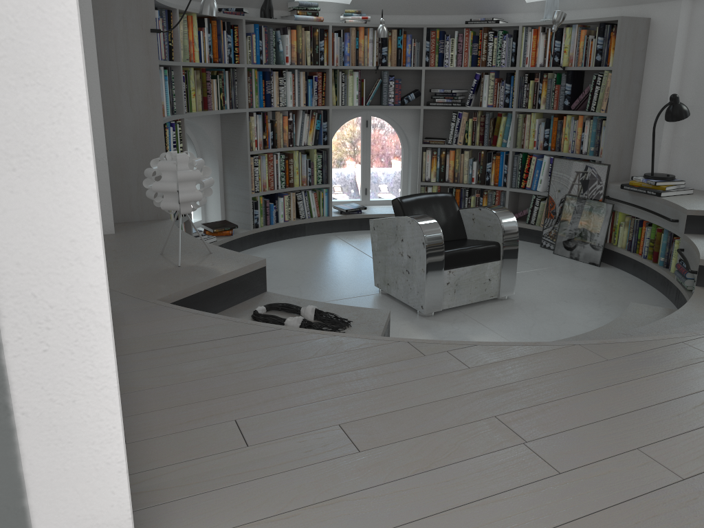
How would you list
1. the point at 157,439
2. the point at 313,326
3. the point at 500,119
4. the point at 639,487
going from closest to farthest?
the point at 639,487 < the point at 157,439 < the point at 313,326 < the point at 500,119

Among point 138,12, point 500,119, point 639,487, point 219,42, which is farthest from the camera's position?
point 500,119

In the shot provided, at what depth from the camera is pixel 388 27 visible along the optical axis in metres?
5.91

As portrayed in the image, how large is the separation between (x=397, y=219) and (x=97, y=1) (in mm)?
2257

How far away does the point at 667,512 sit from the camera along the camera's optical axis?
50.6 inches

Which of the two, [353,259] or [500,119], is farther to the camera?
[500,119]

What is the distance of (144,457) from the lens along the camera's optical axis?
1.45m

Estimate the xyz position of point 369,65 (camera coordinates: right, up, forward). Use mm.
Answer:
(173, 1773, 5999)

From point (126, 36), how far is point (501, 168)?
3802 mm

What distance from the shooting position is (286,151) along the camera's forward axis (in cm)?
603

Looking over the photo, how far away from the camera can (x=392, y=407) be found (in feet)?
5.52

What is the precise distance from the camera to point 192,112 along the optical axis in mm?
4842

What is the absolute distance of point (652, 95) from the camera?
5144mm

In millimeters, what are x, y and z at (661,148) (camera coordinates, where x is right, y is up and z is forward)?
(2599, 821, 5125)

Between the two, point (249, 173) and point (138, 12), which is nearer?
point (138, 12)

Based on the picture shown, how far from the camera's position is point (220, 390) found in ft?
5.79

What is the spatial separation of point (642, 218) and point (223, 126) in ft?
12.1

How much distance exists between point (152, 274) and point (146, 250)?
1.38 feet

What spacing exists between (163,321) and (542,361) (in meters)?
1.35

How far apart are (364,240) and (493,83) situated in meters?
1.98

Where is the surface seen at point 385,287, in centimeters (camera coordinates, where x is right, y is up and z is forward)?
(25, -30, 449)

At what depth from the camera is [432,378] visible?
6.05 ft

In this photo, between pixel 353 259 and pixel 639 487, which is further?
pixel 353 259
